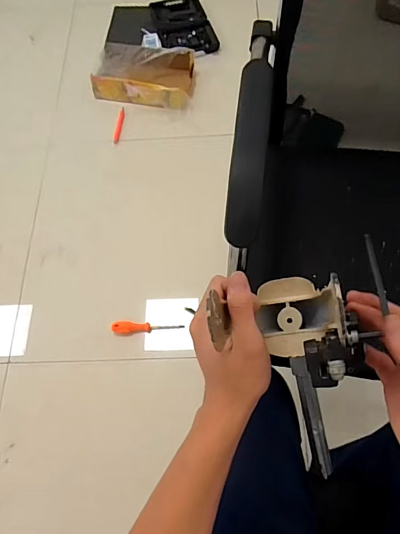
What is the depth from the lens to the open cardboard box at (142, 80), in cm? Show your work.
Edge pixels: (90, 74), (194, 83)
Real size across the line of sight ≈ 38.6 cm
Size in pixels = √((194 − 90)² + (83 − 74)²) = 104 px
Focal length ≈ 390 px
Distance from the camera = focal length × real size / size in pixels = 390 × 38.6 / 104 = 144.8 cm
